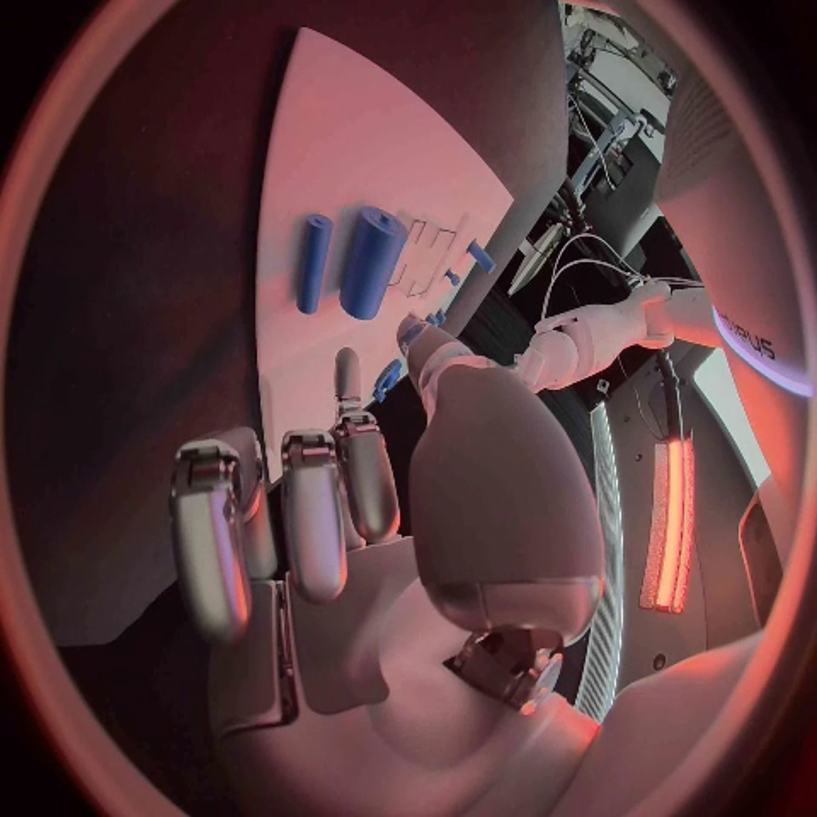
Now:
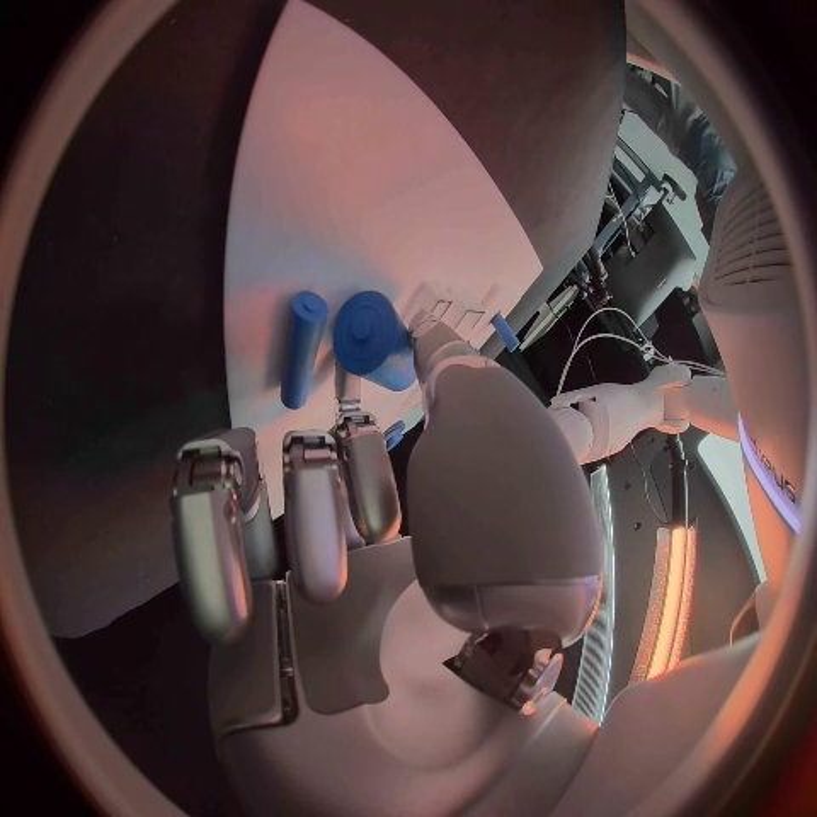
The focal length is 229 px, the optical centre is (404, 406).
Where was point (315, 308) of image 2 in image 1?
[324, 222]
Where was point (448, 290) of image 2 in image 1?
[422, 214]
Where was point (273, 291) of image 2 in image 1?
[292, 215]
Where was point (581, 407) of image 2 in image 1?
[564, 329]
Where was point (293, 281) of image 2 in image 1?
[306, 207]
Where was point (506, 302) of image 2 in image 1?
[480, 231]
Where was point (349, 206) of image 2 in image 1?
[342, 152]
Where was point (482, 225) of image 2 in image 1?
[444, 159]
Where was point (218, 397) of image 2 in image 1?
[247, 310]
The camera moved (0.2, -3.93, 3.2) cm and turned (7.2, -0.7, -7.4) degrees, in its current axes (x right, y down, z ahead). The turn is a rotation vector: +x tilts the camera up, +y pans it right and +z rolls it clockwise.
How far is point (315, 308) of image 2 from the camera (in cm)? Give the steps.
Match in image 1: (324, 222)
Lens distortion: too large to triangulate
Estimated depth ≈ 7.7 cm
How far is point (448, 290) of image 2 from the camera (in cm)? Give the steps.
Match in image 1: (422, 214)
Lens distortion: too large to triangulate
Estimated depth ≈ 15.4 cm
